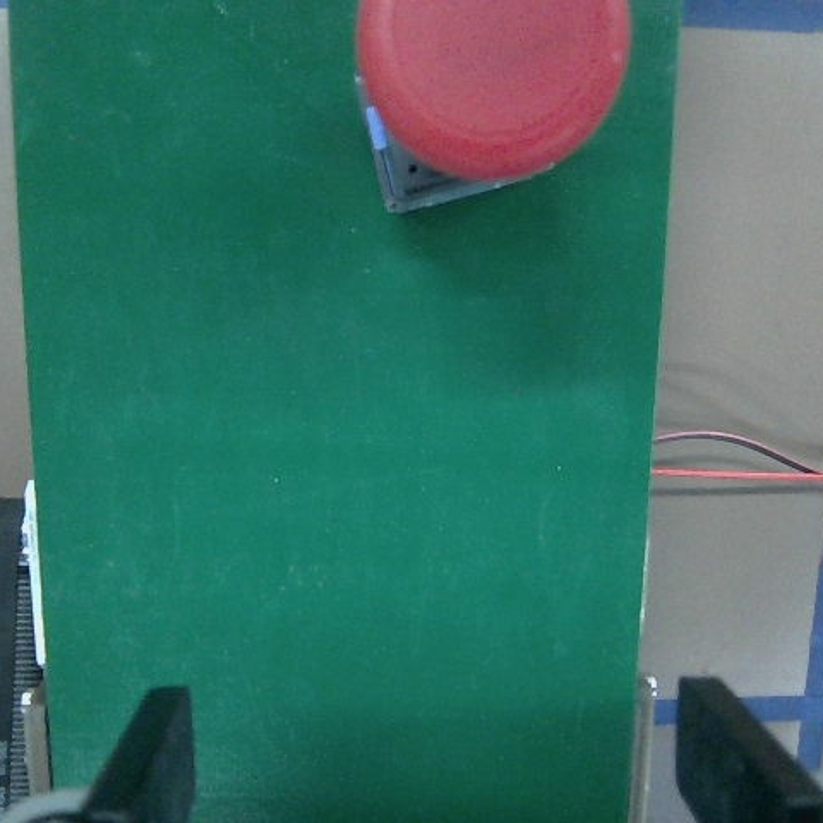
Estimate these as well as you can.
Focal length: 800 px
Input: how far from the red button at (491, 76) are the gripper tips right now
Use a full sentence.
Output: The gap between the jaw tips and the red button at (491, 76) is about 4.6 inches.
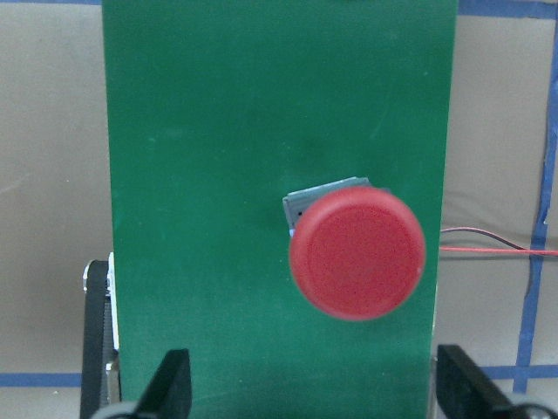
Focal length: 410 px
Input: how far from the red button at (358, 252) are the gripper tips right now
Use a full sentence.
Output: The gap between the jaw tips and the red button at (358, 252) is about 2.0 inches.
